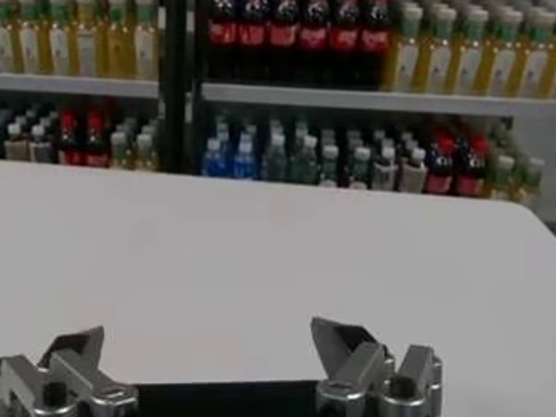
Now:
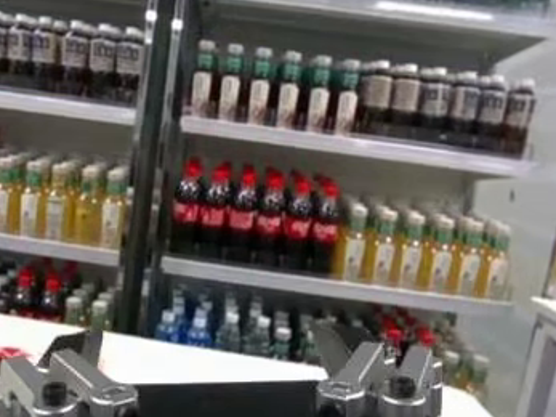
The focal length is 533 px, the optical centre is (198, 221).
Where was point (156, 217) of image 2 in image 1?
[191, 41]
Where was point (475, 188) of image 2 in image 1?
out of view
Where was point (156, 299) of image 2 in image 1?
[199, 128]
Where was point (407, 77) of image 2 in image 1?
out of view
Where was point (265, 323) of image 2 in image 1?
[311, 142]
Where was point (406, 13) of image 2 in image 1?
out of view
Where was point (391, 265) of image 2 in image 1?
[447, 71]
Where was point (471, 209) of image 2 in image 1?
out of view
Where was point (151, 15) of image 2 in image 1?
out of view
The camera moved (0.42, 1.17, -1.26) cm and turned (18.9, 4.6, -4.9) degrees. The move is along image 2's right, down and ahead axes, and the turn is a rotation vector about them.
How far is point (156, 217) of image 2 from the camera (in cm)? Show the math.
In image 1: (191, 41)
Lens distortion: small
With the camera's turn undone = (191, 41) rotated by (-18.9, -4.6, 4.9) degrees = (157, 221)
Parallax in y = 221 - 217 = 4 px, too small to triangulate
Depth ≈ 126.8 cm
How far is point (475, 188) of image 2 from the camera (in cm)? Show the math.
In image 1: out of view, so can't triangulate
Depth ≈ 162.7 cm
